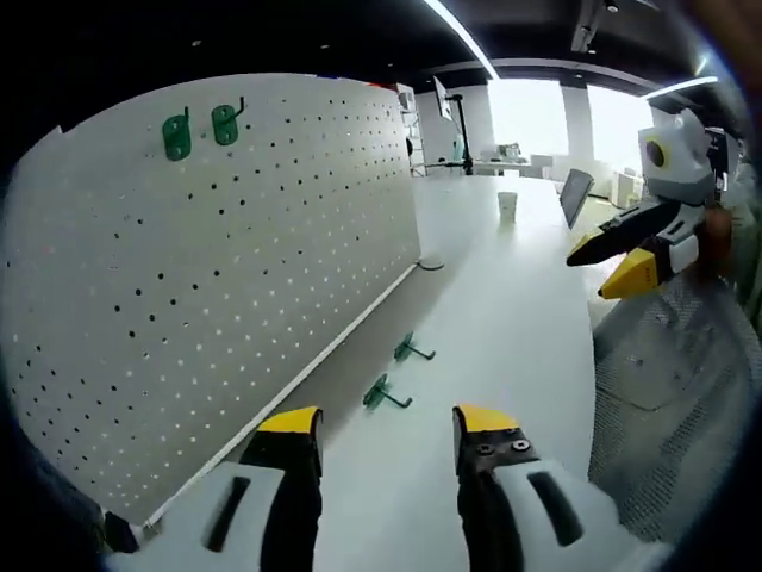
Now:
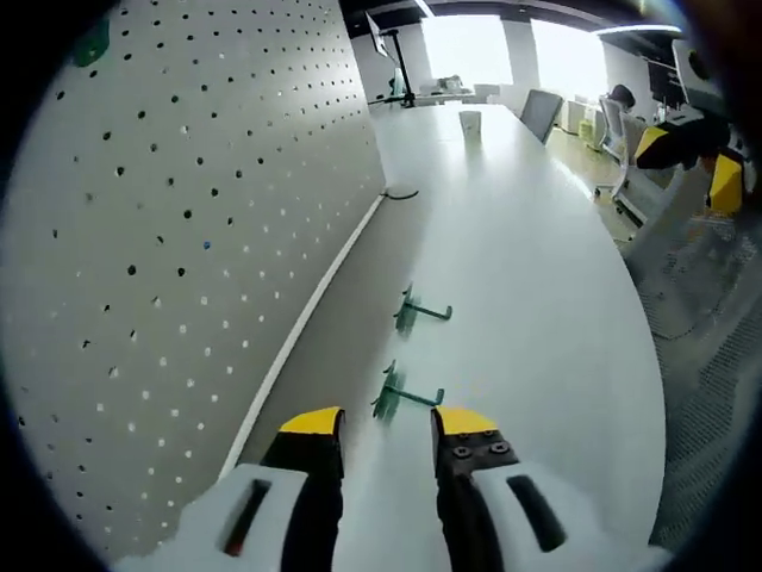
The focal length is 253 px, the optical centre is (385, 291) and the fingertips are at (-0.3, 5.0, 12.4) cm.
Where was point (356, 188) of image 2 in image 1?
[394, 258]
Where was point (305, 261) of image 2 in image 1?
[336, 310]
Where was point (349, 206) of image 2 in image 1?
[385, 271]
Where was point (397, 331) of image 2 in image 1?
[394, 360]
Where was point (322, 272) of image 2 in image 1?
[345, 324]
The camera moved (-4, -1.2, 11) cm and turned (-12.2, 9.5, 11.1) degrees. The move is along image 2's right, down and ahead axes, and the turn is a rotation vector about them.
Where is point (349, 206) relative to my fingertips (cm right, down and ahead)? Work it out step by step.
In image 1: (385, 271)
Lens distortion: too large to triangulate
Depth ≈ 30.3 cm
Right of the camera ≈ -4.5 cm
Down from the camera ≈ -10.6 cm
From the fingertips = (right, down, depth) − fingertips = (-4.5, -10.6, 30.3) − (-0.3, 5.0, 12.4) = (-4.2, -15.6, 17.9) cm
Between the fingers? no
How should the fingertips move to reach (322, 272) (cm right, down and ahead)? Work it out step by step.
In image 1: (345, 324)
Lens distortion: too large to triangulate
Depth ≈ 26.5 cm
Right of the camera ≈ -6.8 cm
Down from the camera ≈ -2.0 cm
From the fingertips = (right, down, depth) − fingertips = (-6.8, -2.0, 26.5) − (-0.3, 5.0, 12.4) = (-6.5, -7.0, 14.1) cm
Between the fingers? no
